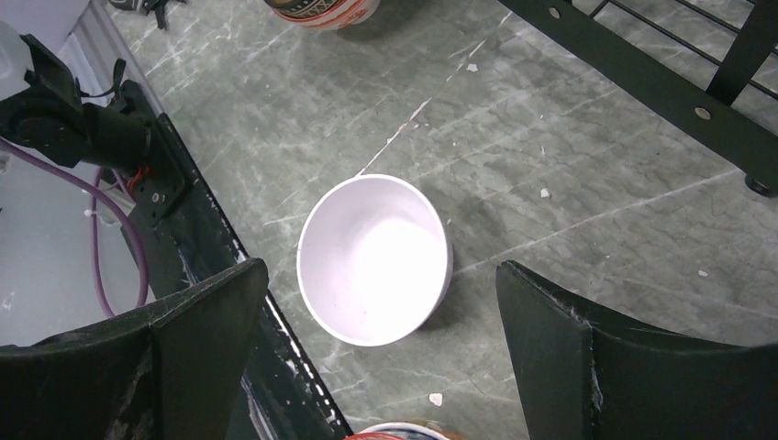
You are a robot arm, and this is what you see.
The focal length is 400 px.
the round ceramic bowl @ 327,23 side-to-side offset:
left: 48 mm
end effector tip to the white bowl @ 373,247 distance:
159 mm
gripper advance to level with the round ceramic bowl @ 327,23:
232 mm
